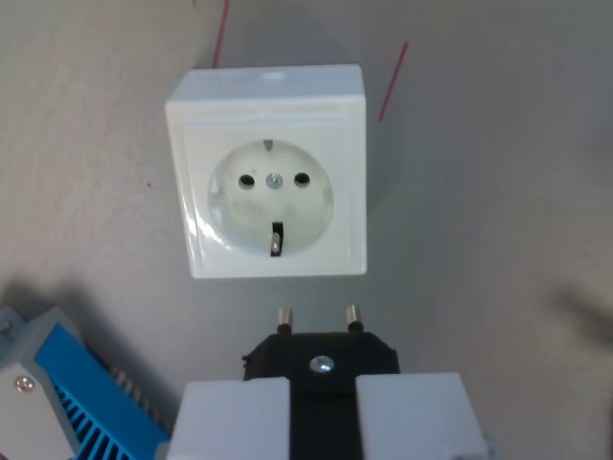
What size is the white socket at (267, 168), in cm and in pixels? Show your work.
Physical size ≈ 7.1 cm
Edges: (264, 69), (271, 275)
Size in pixels = sqrt((271 - 264)^2 + (275 - 69)^2) = 206 px
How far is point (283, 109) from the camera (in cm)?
17.2
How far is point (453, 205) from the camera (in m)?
0.237
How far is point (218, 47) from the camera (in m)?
0.211
